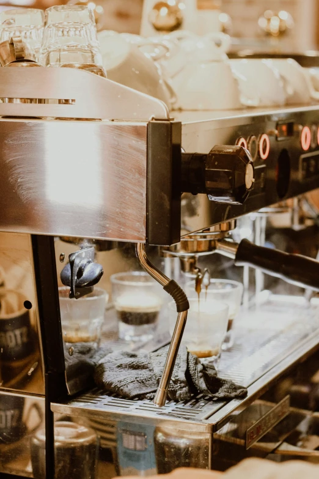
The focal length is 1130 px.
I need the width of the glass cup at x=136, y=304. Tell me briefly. It's about 6 centimeters across.
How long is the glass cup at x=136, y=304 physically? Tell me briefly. Approximately 9 centimeters.
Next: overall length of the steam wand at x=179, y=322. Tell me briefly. I'd put the steam wand at x=179, y=322 at 17 centimeters.
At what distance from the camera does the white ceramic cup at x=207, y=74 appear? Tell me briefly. 149 centimeters or so.
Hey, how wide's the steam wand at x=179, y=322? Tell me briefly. My estimate is 1 centimeter.
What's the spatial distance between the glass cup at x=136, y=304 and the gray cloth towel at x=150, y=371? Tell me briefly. Looks like 16 centimeters.
